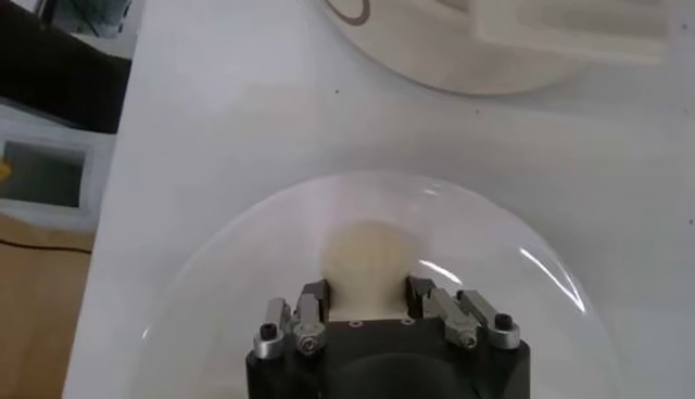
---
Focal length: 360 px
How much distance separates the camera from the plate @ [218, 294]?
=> Approx. 0.234 metres.
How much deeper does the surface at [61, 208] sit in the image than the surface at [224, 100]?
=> Approx. 0.471 metres.
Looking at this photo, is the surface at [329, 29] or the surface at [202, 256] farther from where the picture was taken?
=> The surface at [329, 29].
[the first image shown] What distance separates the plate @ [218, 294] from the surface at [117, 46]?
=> Approx. 0.804 metres.
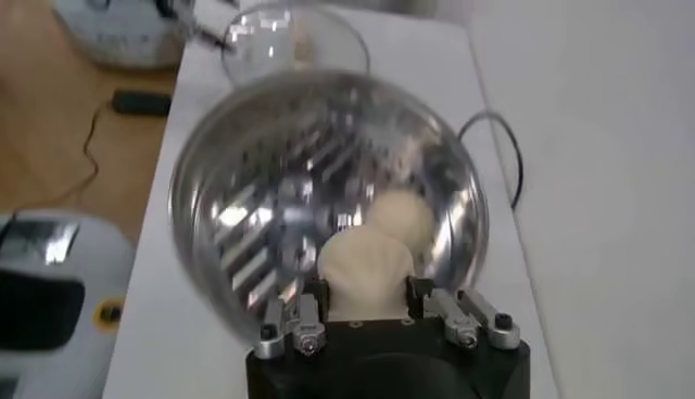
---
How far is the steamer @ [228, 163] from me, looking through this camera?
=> Approx. 0.394 metres.
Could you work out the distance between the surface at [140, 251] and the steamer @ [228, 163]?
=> Approx. 0.213 metres.
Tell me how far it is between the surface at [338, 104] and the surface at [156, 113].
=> Approx. 1.275 metres.
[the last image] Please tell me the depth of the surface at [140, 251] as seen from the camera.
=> Approx. 0.490 metres.
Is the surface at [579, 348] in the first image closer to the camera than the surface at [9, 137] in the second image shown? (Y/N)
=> Y.
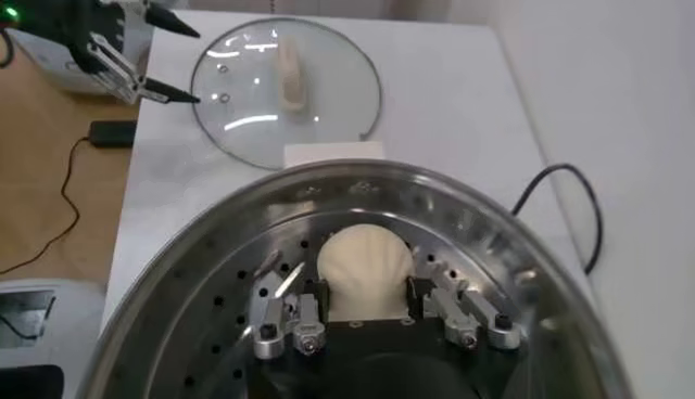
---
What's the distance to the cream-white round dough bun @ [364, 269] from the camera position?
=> Approx. 0.227 metres.
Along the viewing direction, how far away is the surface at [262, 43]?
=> Approx. 0.556 metres.
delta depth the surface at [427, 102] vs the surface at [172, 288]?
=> Approx. 0.345 metres.
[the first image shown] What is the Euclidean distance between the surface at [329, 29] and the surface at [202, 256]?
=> Approx. 0.200 metres.
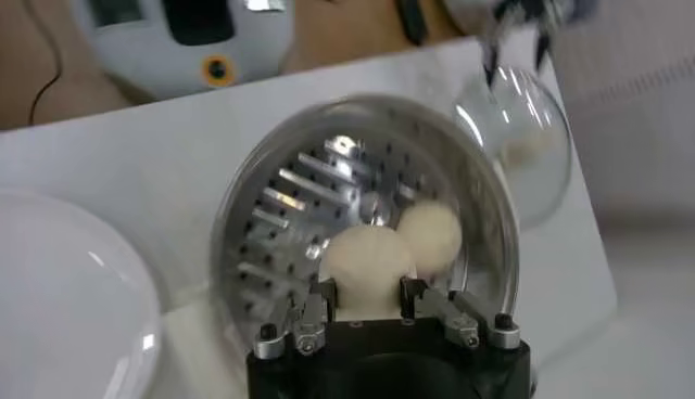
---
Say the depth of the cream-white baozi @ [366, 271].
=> Approx. 0.228 metres.
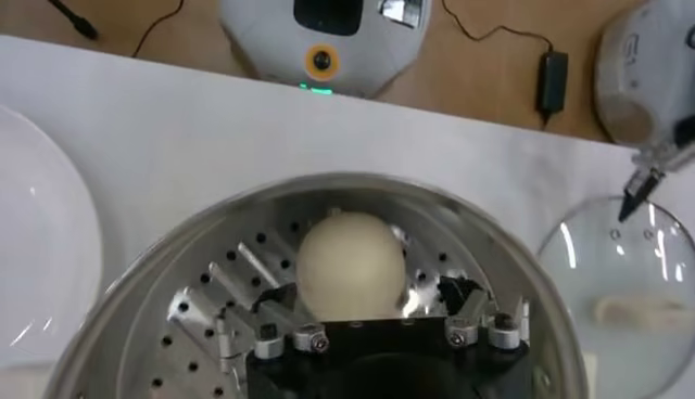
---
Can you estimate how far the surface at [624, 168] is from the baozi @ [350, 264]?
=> Approx. 0.469 metres.
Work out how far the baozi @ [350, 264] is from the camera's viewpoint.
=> Approx. 0.212 metres.
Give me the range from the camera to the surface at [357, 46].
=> Approx. 0.901 metres.
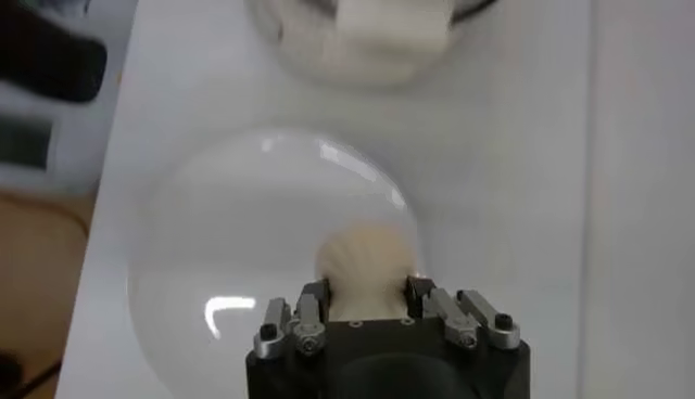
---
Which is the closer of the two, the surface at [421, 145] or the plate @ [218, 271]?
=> The plate @ [218, 271].
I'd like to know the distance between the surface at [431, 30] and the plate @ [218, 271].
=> Approx. 0.314 metres.
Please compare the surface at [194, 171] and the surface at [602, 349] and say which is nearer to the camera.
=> The surface at [194, 171].
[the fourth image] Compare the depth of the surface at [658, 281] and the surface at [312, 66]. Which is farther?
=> The surface at [312, 66].
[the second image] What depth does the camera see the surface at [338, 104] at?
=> Approx. 0.424 metres.
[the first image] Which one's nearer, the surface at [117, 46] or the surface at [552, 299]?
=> The surface at [552, 299].
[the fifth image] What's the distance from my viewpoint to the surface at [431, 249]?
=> Approx. 0.269 metres.
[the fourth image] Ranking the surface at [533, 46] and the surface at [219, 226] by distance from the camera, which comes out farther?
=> The surface at [533, 46].
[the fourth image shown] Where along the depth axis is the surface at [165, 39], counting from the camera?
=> Approx. 0.904 metres.
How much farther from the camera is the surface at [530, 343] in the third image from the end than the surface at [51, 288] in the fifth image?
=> 0.312 metres.
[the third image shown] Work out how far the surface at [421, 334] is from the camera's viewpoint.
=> Approx. 0.156 metres.
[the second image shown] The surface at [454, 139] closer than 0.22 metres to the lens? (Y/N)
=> N.
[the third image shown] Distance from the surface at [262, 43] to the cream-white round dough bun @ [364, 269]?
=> Approx. 0.465 metres.
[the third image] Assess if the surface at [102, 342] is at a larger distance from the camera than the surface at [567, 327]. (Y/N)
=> N.
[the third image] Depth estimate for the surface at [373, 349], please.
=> Approx. 0.146 metres.
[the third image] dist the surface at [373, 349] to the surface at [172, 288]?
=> Approx. 0.140 metres.
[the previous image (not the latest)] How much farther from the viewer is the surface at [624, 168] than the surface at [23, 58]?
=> Approx. 0.149 metres.
